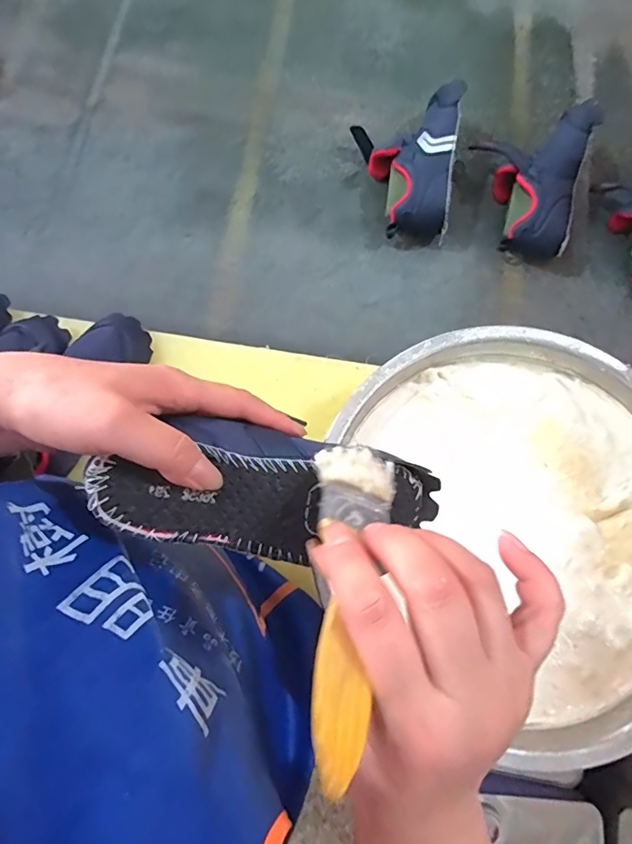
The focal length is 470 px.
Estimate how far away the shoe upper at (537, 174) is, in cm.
58.1
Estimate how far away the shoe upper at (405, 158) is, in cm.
58.4
